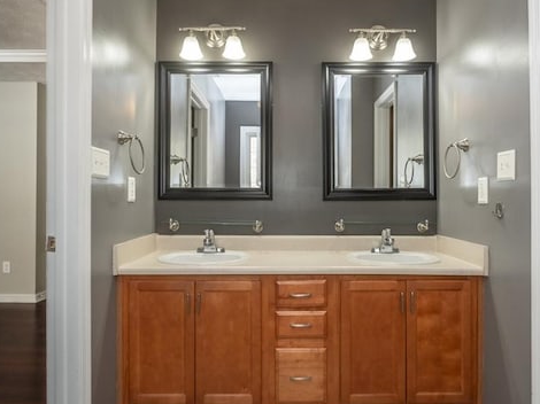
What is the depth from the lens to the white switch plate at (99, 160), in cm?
176.0
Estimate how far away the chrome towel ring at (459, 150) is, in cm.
227.5
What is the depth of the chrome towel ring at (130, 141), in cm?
213.2
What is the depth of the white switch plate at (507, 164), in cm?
176.2
